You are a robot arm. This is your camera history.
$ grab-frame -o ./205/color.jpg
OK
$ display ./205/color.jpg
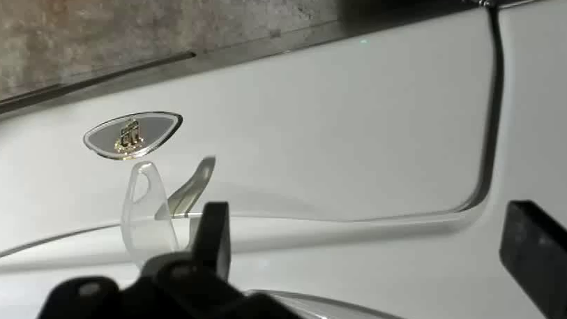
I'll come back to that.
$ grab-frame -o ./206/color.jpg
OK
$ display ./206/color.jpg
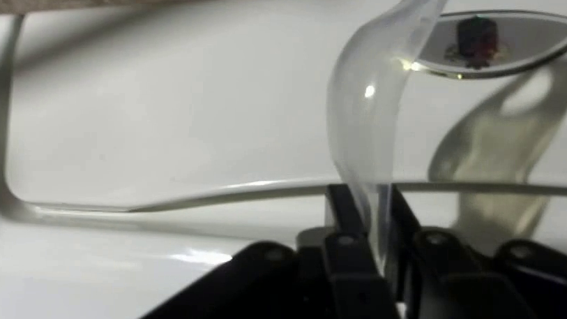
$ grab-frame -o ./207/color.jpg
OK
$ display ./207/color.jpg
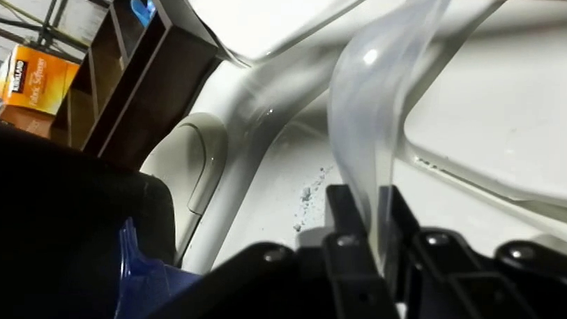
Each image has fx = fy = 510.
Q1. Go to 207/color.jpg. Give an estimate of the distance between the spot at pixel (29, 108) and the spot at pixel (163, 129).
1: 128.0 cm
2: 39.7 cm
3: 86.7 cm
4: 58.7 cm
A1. 2

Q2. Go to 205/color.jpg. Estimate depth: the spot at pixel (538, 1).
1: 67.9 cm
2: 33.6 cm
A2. 2

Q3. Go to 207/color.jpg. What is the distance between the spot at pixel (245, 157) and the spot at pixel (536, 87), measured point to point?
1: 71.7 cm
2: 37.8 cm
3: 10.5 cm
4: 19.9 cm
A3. 4

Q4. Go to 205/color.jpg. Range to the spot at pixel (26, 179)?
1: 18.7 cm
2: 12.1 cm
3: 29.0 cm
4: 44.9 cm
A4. 4

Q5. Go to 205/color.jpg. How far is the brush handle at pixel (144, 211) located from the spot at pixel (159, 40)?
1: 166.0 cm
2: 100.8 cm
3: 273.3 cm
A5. 2

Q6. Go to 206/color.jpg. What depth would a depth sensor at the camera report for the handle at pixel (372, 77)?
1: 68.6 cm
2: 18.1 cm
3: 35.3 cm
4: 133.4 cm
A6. 2

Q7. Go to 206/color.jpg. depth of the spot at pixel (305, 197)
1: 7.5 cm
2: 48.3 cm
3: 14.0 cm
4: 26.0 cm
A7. 4

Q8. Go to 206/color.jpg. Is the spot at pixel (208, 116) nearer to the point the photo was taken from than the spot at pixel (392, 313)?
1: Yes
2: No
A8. 2

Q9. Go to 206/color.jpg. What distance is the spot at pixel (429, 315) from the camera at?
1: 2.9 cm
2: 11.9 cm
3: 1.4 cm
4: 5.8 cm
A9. 2

